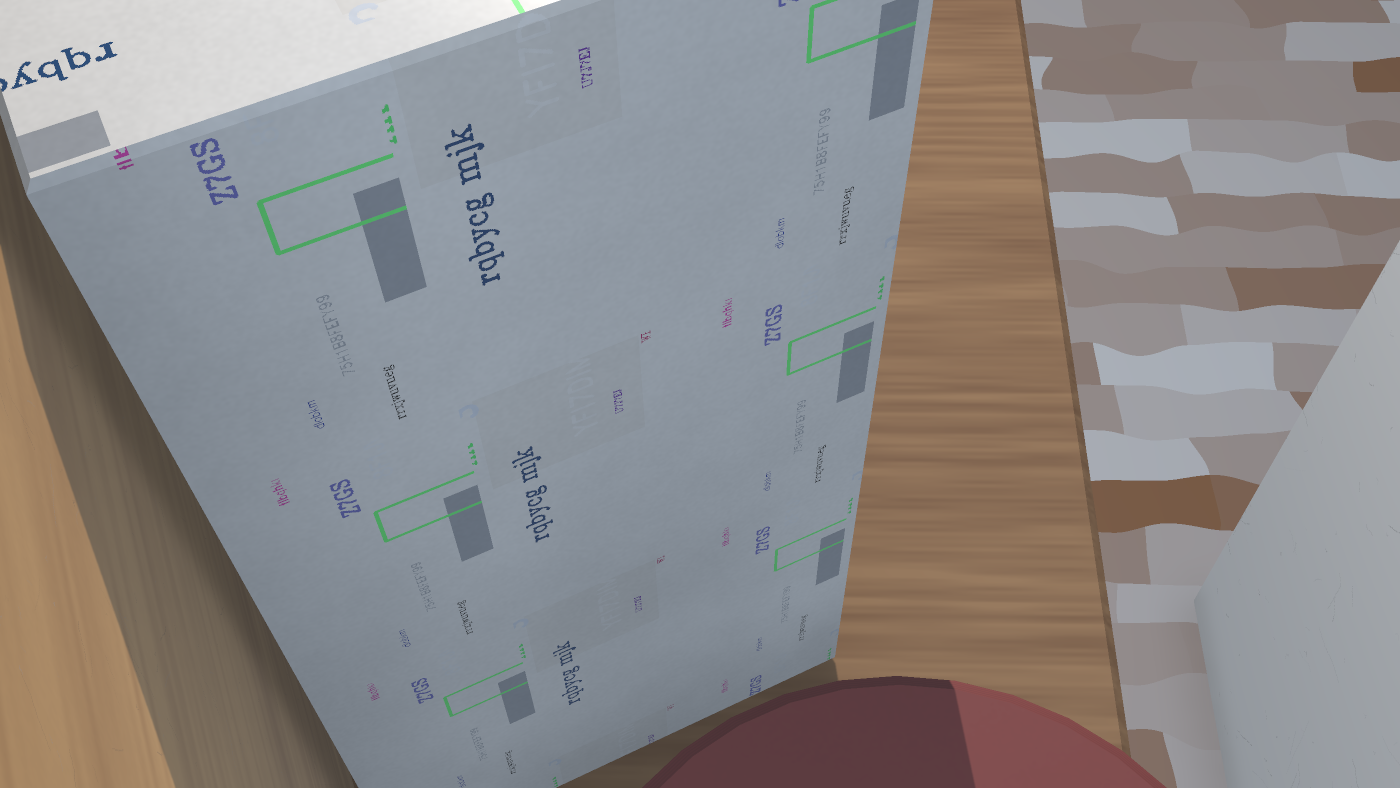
Estimate how far from the lens the surface at (443, 405) is. No need to be exact.
=> Close to 17 cm.
Estimate depth: the surface at (5, 526). No need to be exact.
=> Its depth is about 10 cm.
Which one is closer to the lens, the surface at (90, 46) or the surface at (648, 373), in this image?
=> The surface at (90, 46) sits closer.
How much is the distance from the surface at (5, 526) to the surface at (835, 506)? No need to be exact.
=> ~16 cm
12 cm: is the surface at (835, 506) farther than that from the camera?
=> Yes.
